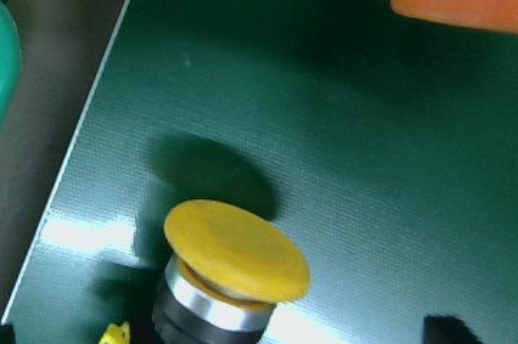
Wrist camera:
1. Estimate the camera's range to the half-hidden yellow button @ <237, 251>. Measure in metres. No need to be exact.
0.16 metres
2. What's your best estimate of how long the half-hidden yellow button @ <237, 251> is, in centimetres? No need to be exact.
4 centimetres
